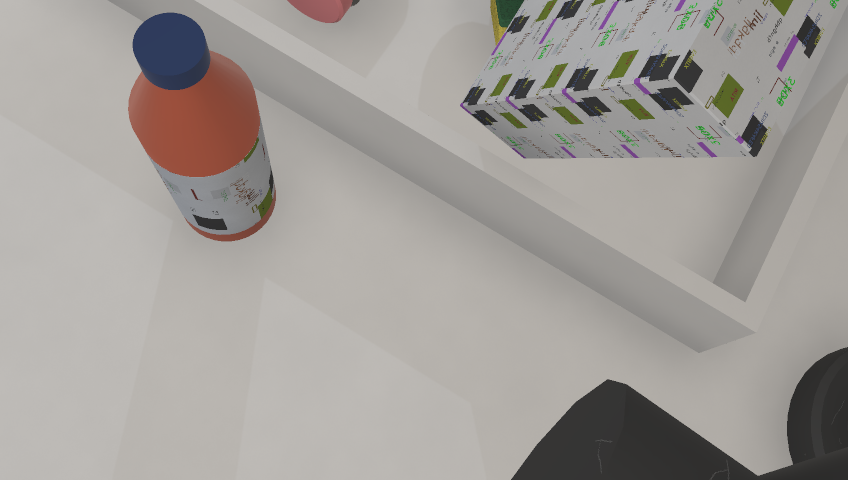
**Give me the range from the camera to the bottle located at (201, 129). Tell me briefly.**
Its depth is about 369 millimeters.

**I'm wondering how far the bottle located at (201, 129) is from point (121, 227). Tell me briefly.**
Close to 166 millimeters.

**Along the viewing direction, how far away is point (132, 106)? Tell me briefly.**
Roughly 380 millimeters.

**How far does point (117, 116) sit from point (674, 93)? Tell me briefly.**
363 millimeters

